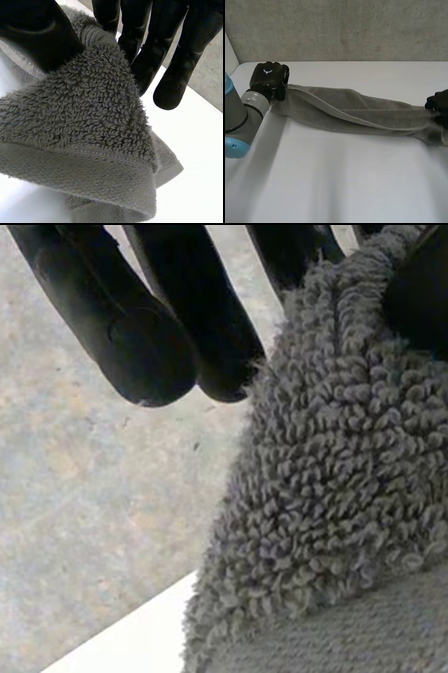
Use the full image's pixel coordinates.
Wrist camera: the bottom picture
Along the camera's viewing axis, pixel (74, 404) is 22.6 in out.
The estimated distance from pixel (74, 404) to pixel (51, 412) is 0.8 in.
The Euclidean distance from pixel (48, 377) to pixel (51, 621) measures 8.6 in.
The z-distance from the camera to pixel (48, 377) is 22.3 in.
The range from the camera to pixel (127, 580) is 23.7 in.
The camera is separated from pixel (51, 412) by 22.5 in.
